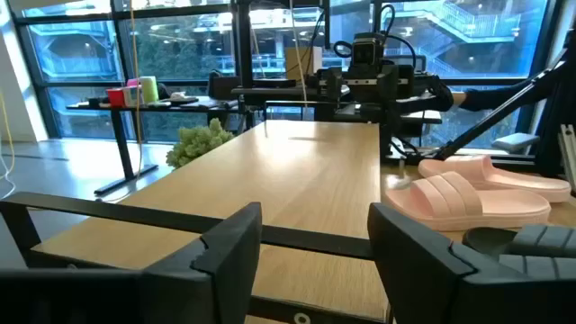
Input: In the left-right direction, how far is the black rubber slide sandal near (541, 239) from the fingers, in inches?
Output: Right: 10.6 in
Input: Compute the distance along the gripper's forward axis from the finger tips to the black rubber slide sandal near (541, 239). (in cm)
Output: 17.9 cm
